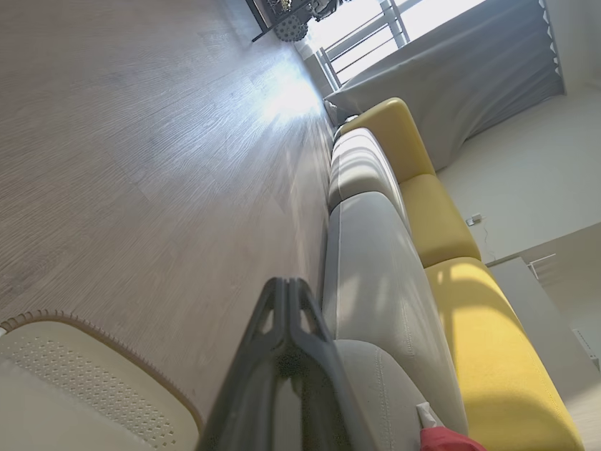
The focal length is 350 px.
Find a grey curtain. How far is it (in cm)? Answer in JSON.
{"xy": [455, 77], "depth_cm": 337.0}
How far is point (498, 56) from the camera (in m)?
3.277
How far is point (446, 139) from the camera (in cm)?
356.0
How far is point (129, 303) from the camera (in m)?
0.616
